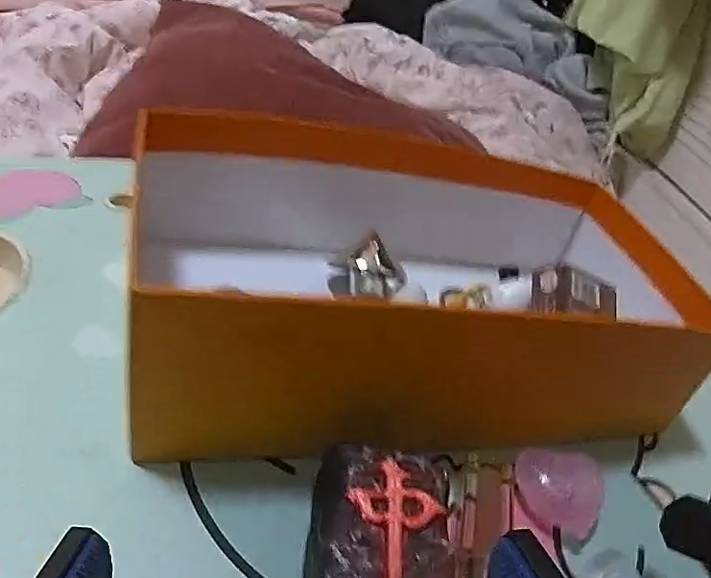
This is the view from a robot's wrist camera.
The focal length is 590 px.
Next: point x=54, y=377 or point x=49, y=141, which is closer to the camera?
Looks like point x=54, y=377.
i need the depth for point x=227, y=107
Roughly 38.3 centimetres from the viewpoint.
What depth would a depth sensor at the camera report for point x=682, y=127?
Roughly 97.2 centimetres from the viewpoint.
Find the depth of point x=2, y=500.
14.5 centimetres, roughly.
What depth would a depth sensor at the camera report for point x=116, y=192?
The depth is 30.0 centimetres.
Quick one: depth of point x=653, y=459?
Depth: 24.3 centimetres.
